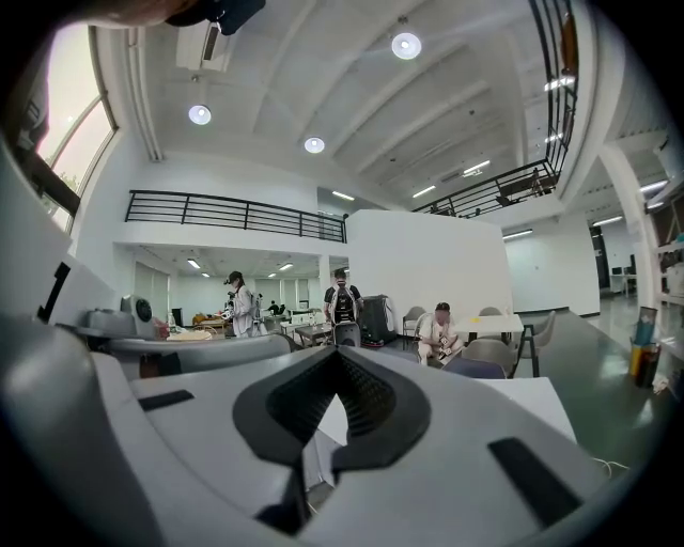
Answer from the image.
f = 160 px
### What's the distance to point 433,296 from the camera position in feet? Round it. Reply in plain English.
Looks like 9 feet.

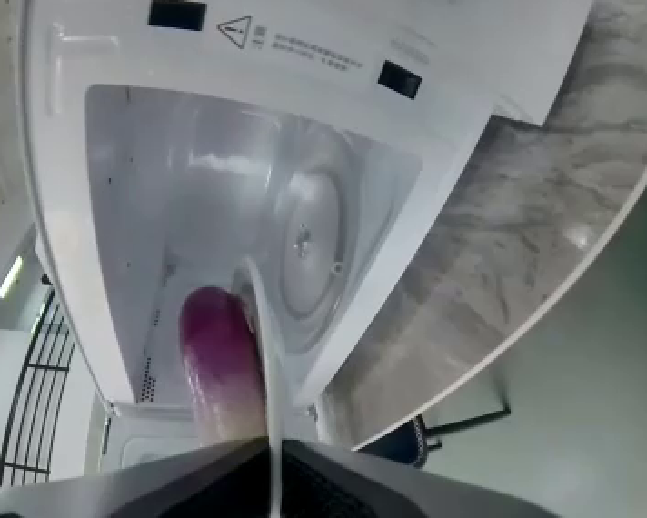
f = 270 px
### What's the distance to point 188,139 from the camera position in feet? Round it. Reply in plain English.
Looks like 1 foot.

